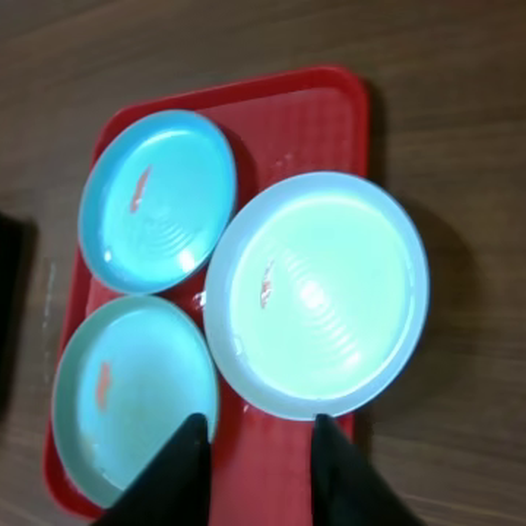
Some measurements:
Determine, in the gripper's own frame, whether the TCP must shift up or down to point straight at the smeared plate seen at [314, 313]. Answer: down
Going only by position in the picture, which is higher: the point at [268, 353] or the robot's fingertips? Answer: the point at [268, 353]
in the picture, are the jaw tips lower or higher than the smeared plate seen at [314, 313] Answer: lower
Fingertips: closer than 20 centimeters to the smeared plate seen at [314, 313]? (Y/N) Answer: N
